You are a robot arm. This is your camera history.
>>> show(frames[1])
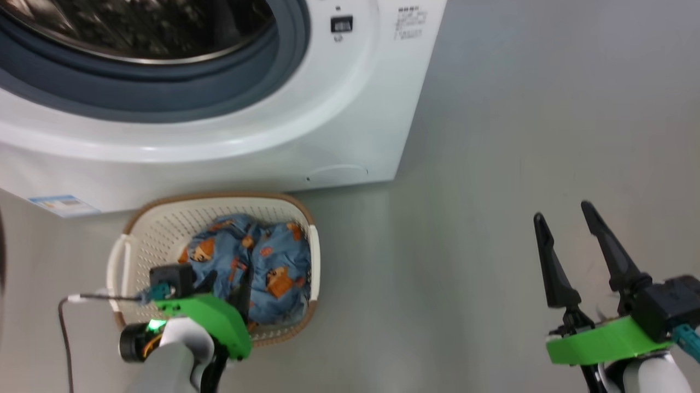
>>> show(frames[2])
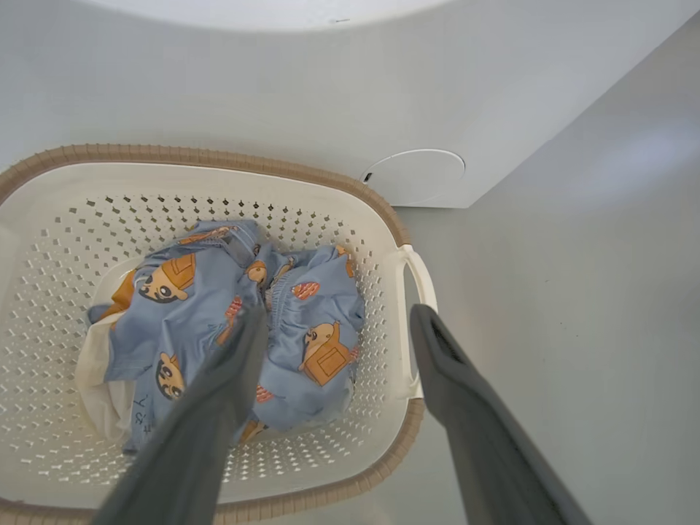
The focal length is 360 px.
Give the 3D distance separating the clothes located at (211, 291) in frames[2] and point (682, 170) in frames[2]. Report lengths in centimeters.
84.5 centimetres

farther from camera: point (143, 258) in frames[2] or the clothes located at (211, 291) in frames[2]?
point (143, 258) in frames[2]

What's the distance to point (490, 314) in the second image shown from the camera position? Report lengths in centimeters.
42.5 centimetres

